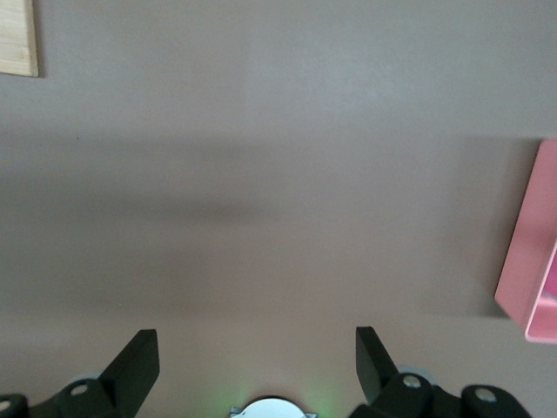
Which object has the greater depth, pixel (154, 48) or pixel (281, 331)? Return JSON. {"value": "pixel (281, 331)"}
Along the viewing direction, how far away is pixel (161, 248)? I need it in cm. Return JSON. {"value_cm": 61}
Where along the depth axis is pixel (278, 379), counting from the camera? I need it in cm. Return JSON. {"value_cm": 69}
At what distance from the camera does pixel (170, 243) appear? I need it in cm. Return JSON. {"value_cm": 60}
